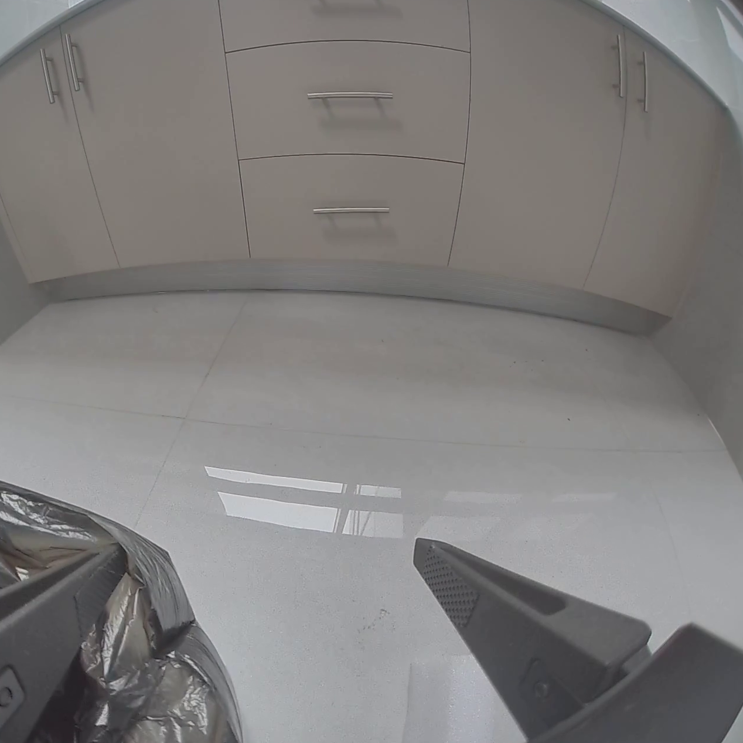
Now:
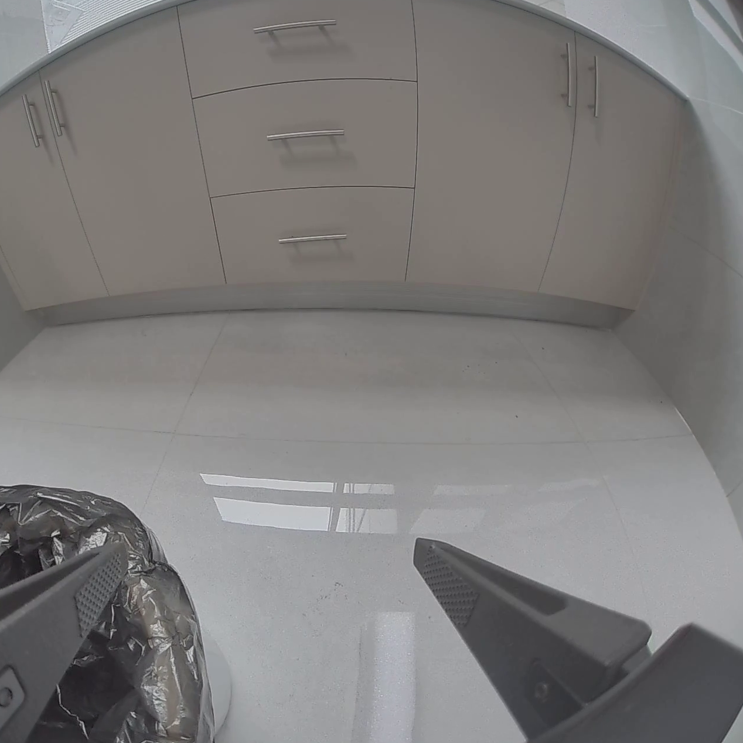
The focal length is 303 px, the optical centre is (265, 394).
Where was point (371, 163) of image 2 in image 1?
[419, 132]
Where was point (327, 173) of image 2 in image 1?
[370, 139]
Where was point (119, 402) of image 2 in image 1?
[124, 382]
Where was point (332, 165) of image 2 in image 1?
[376, 132]
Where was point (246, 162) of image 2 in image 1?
[281, 122]
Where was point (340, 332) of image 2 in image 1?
[374, 317]
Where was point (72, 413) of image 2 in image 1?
[71, 391]
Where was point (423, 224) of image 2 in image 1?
[470, 204]
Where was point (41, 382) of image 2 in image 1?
[41, 358]
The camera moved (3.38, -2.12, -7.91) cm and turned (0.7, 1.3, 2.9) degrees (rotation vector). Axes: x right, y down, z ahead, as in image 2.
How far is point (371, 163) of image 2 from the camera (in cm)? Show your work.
Match in image 1: (419, 132)
Lens distortion: too large to triangulate
Estimated depth ≈ 50.2 cm
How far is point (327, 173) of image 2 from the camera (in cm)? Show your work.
Match in image 1: (370, 139)
Lens distortion: too large to triangulate
Estimated depth ≈ 53.4 cm
